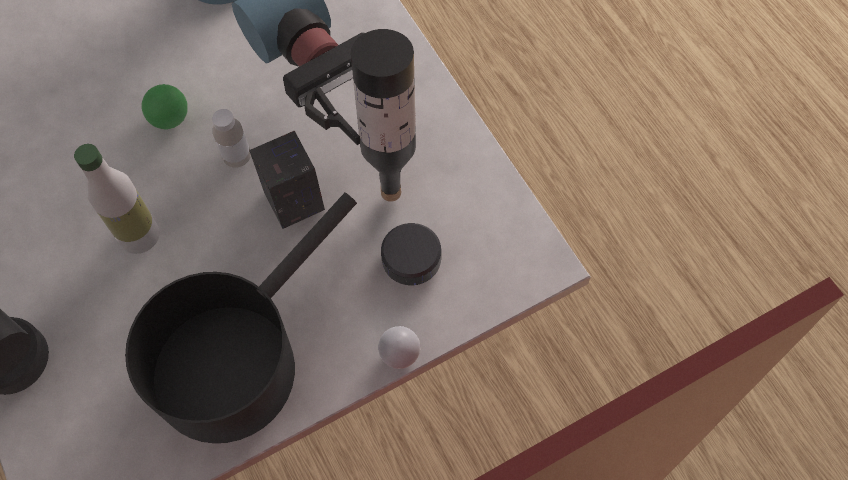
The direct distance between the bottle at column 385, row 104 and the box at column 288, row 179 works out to 0.2m.
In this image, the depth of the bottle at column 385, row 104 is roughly 1.2m.
